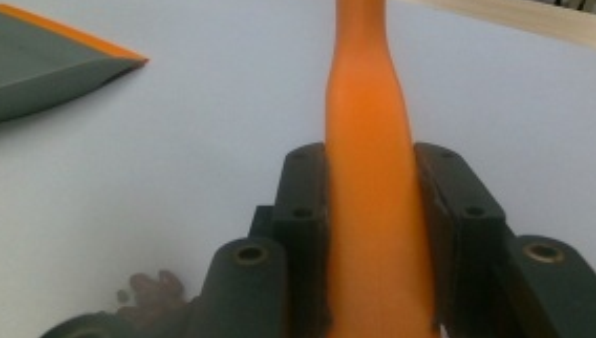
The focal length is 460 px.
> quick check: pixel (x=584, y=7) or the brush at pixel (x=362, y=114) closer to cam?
the brush at pixel (x=362, y=114)
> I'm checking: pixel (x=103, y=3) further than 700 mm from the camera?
nope
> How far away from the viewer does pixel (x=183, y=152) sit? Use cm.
25.1 cm
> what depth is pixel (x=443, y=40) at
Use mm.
315 mm
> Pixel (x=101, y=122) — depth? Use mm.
274 mm
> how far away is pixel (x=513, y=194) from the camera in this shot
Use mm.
213 mm
